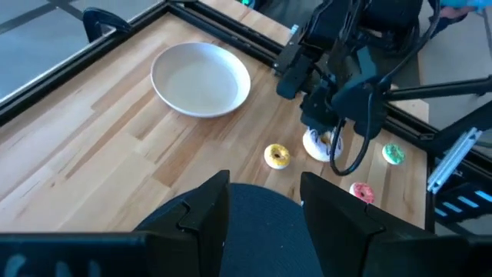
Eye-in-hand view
> In pixel coordinates with the origin at the top-left and y increasing downward, which has the larger y value: the tiny pink donut at x=361, y=191 or the white iced donut at x=317, y=142?
[A] the tiny pink donut [B] the white iced donut
[A]
> To line the tiny pink donut at x=361, y=191 up horizontally with the tiny yellow donut at x=277, y=156 in the image, which way should it not slide, right or left?
[A] right [B] left
[A]
> Suppose the camera faces due south. Is the tiny yellow donut at x=277, y=156 on the east or west side of the tiny pink donut at x=361, y=191?
[A] east [B] west
[A]
